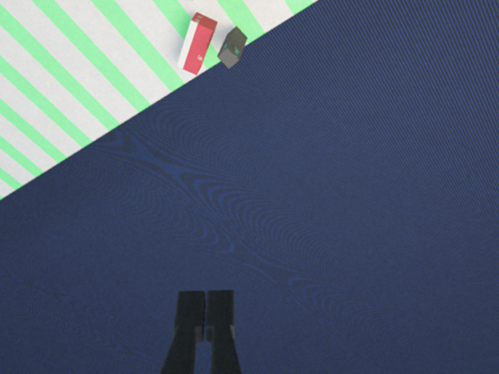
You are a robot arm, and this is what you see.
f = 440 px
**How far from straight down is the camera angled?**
44 degrees

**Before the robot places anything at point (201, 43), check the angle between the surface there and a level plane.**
0 degrees

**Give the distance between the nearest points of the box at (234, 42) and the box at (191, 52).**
1.4 centimeters

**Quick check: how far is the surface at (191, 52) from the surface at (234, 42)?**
5.2 centimeters

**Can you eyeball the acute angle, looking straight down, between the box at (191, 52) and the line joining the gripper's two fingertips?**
69 degrees

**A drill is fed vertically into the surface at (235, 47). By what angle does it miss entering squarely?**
90 degrees

